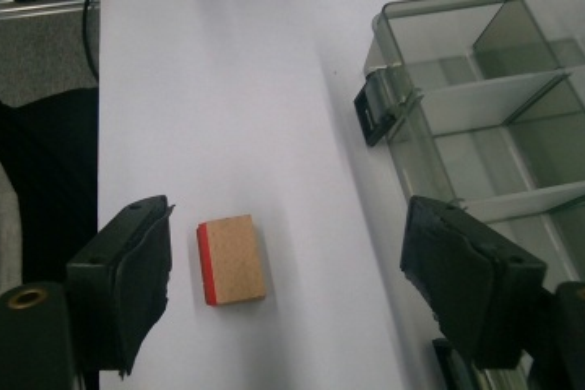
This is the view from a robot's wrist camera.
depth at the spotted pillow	No spotted pillow visible
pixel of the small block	column 233, row 260
